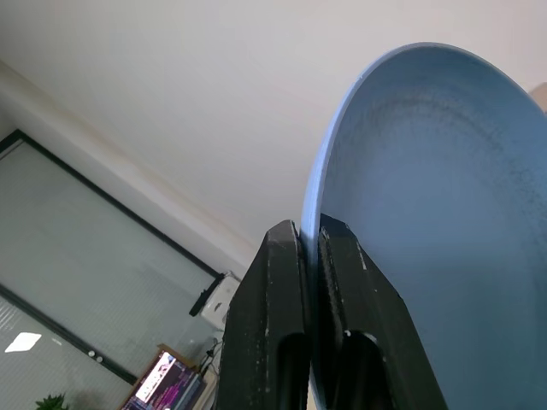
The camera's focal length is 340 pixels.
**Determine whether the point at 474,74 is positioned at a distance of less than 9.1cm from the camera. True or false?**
False.

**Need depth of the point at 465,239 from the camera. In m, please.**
About 0.162m.

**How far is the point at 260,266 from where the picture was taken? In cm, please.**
About 7.2cm.

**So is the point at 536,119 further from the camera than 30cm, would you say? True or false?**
False.

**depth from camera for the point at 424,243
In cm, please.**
About 14.5cm.

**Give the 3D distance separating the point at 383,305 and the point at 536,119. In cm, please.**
About 17.3cm.

